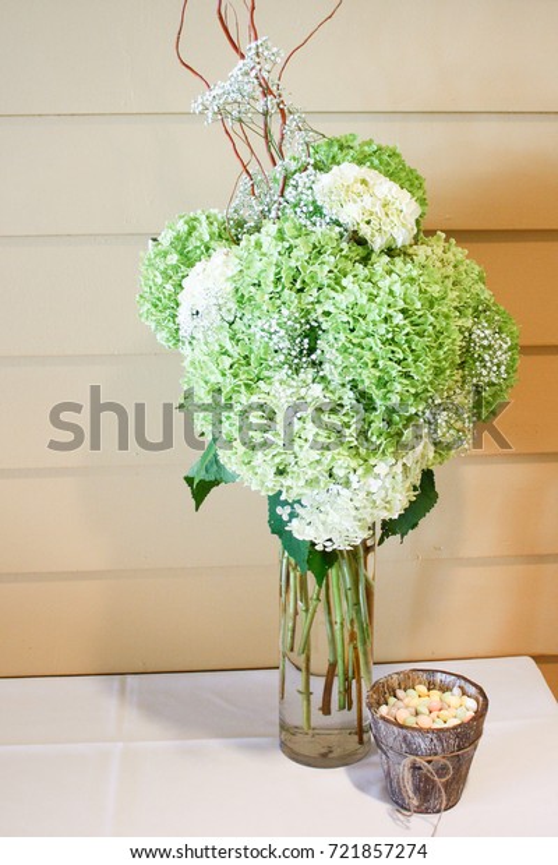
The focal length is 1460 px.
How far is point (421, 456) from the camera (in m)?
1.428
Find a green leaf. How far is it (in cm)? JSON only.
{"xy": [296, 544], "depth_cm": 147.0}
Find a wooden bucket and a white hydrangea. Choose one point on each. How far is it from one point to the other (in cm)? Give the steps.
Wooden bucket: pixel (426, 749), depth ≈ 147.0 cm
White hydrangea: pixel (357, 502), depth ≈ 139.6 cm
Gap in the image plane ≈ 26.2 cm
Depth gap = 147.0 - 139.6 = 7.4 cm
Total distance = √(gap in the image plane² + depth gap²) = √(26.2² + 7.4²) = 27.2 cm
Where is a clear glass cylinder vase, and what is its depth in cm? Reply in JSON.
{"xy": [327, 660], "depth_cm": 156.0}
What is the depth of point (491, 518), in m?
1.807
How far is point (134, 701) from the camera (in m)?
1.729
